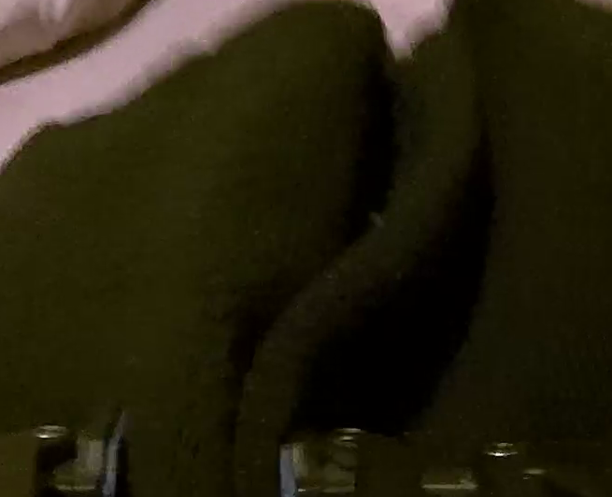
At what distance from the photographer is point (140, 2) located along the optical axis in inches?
18.18

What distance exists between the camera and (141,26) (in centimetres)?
44.1

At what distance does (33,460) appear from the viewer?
8.3 centimetres

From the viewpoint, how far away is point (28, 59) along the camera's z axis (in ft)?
1.601

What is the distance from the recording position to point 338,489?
9.1 cm
